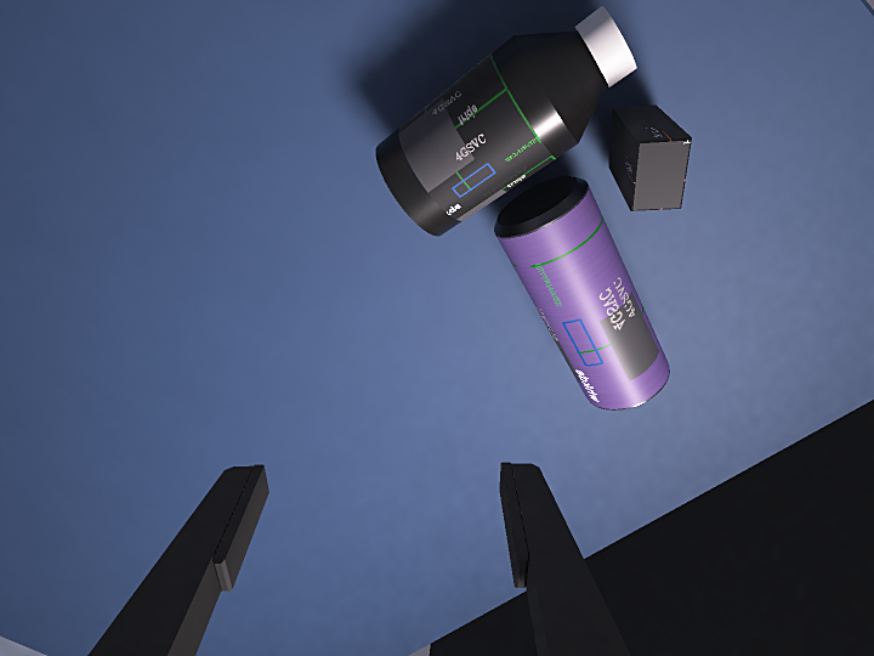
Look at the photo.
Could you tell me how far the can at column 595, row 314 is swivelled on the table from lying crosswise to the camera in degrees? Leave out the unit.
59
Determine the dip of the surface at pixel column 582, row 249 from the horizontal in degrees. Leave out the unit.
27
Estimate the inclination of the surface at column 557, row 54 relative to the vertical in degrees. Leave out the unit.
41
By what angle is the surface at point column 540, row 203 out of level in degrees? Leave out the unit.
90
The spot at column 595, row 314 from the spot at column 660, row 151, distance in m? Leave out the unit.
0.09
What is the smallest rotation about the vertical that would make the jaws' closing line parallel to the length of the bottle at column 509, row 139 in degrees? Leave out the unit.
37
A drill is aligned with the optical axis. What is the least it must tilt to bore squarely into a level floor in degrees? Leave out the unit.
34
